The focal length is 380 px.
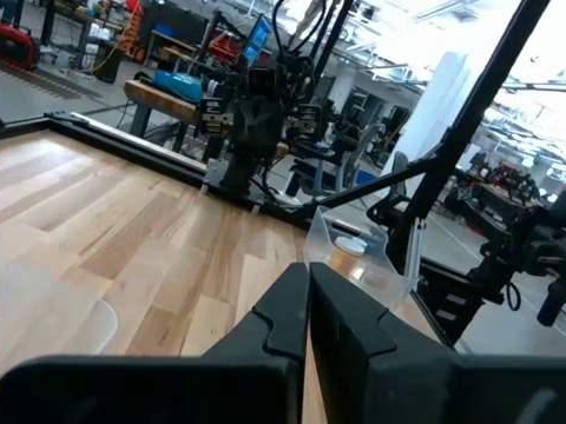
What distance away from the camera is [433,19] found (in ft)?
15.623

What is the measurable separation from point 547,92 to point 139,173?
539.7 cm

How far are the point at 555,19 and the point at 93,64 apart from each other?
5468 millimetres

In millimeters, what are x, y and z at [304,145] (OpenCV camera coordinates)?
(36, -112, 647)

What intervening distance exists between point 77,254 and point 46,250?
0.029 meters

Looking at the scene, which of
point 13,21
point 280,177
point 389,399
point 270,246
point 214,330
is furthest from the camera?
point 13,21

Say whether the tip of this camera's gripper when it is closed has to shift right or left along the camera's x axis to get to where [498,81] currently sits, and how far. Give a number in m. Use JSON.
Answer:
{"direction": "right", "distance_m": 0.388}

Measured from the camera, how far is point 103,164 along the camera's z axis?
2.178 ft

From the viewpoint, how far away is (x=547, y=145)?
4676 millimetres

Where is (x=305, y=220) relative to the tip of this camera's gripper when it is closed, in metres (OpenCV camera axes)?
(0.038, -0.002, 0.681)

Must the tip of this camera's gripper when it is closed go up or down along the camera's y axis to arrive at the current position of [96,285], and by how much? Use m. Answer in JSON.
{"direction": "down", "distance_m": 0.053}

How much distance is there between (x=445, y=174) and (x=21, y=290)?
0.712m

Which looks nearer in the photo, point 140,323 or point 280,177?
point 140,323

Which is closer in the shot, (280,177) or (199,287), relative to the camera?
(199,287)

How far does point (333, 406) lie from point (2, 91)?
166.62 inches

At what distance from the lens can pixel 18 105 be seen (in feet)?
10.295

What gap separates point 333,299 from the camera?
81 mm

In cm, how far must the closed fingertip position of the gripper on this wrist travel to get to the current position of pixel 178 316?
31.0

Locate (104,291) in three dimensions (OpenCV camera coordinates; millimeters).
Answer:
(-176, 78, 370)

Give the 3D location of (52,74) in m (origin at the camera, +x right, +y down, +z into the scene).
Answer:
(-2.849, -1.697, 4.645)

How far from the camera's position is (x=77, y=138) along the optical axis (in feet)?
2.354

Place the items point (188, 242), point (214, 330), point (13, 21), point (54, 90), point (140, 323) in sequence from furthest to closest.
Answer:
point (13, 21) → point (54, 90) → point (188, 242) → point (214, 330) → point (140, 323)

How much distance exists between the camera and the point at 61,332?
305 mm

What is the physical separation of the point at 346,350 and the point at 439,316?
0.883m

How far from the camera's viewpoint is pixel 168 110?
171.6cm

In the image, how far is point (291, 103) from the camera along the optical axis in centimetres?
64.6

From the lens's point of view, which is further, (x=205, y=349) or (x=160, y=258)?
(x=160, y=258)
